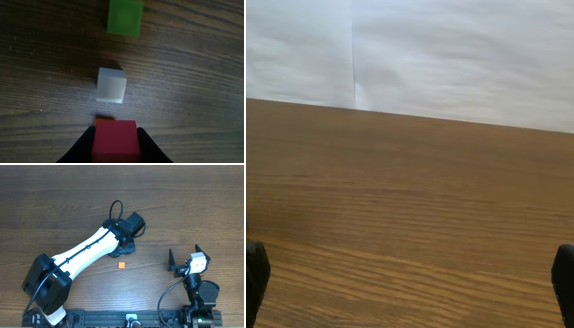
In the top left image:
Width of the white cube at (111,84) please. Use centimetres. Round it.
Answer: Close to 3 cm.
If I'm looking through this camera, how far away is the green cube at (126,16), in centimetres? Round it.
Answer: Depth: 12 cm.
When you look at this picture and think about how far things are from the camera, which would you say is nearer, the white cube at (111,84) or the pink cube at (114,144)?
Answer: That's the pink cube.
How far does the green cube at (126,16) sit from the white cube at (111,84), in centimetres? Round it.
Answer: 6 cm
